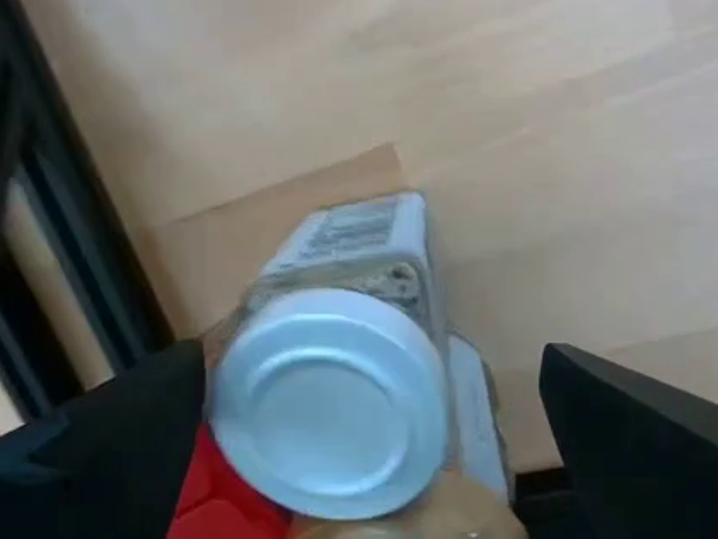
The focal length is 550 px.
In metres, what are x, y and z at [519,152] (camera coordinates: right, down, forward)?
(0.053, -0.039, 0.190)

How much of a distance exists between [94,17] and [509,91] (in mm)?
145

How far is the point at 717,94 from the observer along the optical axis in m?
0.18

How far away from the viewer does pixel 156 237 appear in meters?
0.21

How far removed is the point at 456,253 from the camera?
0.672ft

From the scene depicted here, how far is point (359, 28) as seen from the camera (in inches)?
7.10

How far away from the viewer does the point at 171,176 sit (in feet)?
0.67

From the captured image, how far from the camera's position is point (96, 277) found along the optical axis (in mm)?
204

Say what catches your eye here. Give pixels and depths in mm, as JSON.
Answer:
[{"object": "white-capped jar", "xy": [328, 393], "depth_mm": 104}, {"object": "red block", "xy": [219, 514], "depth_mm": 146}]

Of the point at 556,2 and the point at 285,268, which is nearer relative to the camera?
the point at 285,268

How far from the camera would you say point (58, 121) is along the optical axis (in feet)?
0.63

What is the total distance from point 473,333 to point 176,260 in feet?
0.39

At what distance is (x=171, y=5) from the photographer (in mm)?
183

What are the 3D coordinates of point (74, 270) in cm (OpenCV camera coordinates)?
(-10.9, 0.0, 20.1)

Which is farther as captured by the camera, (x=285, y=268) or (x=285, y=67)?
(x=285, y=67)

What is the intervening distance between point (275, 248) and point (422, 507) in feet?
0.39

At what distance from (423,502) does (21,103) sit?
177mm

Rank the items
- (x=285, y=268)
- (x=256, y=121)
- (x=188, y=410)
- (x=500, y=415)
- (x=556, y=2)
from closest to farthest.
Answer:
(x=188, y=410) → (x=285, y=268) → (x=556, y=2) → (x=256, y=121) → (x=500, y=415)
